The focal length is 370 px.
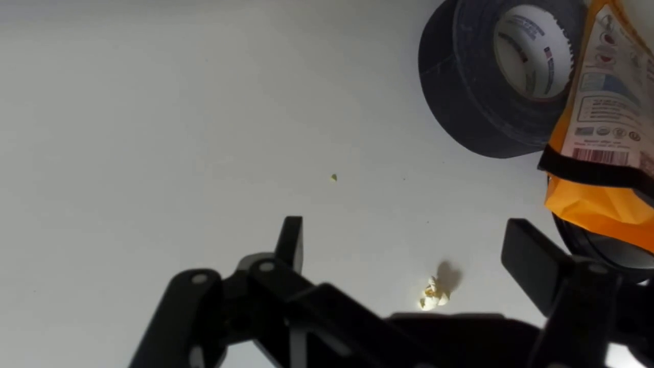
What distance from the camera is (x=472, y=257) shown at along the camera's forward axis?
1.030 feet

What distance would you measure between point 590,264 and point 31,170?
27.8 cm

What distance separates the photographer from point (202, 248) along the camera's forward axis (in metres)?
0.25

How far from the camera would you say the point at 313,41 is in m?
0.29

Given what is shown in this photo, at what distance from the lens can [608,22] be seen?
0.32 m

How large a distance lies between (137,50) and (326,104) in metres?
0.13

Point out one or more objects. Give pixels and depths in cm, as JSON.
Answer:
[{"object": "tape roll", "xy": [474, 101], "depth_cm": 27.6}, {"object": "orange packet", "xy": [607, 112], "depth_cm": 26.4}, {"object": "white tabletop", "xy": [153, 128], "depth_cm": 24.5}]

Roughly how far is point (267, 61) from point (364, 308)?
9.05 inches

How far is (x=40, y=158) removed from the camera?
0.22 m

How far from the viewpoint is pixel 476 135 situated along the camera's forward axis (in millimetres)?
301

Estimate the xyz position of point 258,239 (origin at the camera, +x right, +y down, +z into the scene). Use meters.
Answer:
(-0.049, 0.037, 0.259)

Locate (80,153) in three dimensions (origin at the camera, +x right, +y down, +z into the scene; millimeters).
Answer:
(-153, -20, 230)

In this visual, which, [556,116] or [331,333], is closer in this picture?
[331,333]

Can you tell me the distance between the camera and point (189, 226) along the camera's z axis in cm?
24.5

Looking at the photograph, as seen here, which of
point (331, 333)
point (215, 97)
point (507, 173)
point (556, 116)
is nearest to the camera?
point (331, 333)

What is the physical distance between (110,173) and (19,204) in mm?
49

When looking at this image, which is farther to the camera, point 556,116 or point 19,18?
point 556,116

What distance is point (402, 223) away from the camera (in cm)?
29.7
